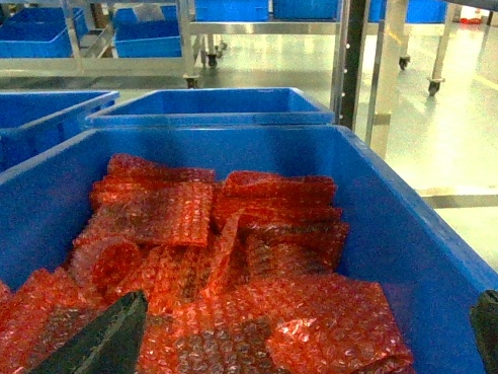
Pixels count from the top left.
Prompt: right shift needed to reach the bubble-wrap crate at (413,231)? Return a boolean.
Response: true

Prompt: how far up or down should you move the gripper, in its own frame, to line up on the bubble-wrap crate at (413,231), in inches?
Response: 3.0 in down

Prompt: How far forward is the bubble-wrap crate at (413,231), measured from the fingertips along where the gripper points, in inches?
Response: approximately 6.0 in

